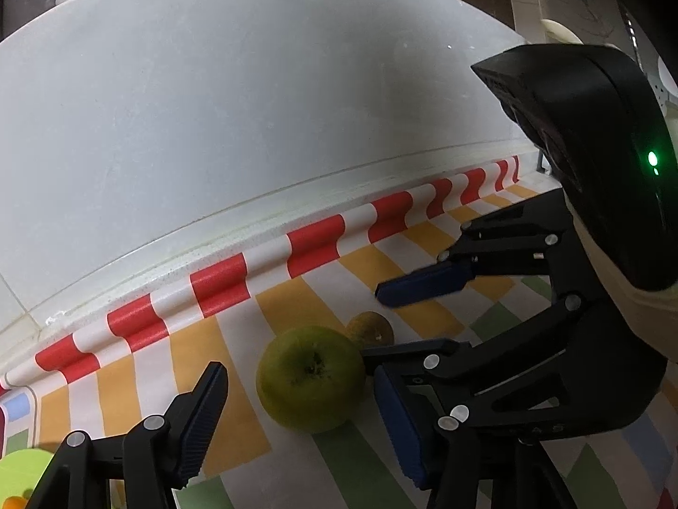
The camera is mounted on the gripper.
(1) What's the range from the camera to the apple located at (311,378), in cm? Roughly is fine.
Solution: 11 cm.
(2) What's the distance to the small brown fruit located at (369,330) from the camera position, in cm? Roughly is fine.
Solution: 14 cm.
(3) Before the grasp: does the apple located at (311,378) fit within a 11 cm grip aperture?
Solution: Yes.
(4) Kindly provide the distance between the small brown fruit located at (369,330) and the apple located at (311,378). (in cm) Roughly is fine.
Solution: 5 cm.
